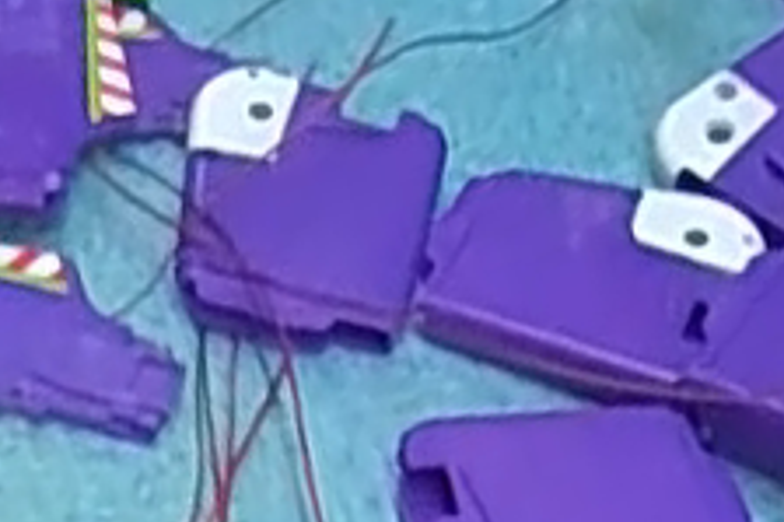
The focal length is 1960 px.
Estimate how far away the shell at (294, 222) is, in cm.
39.2
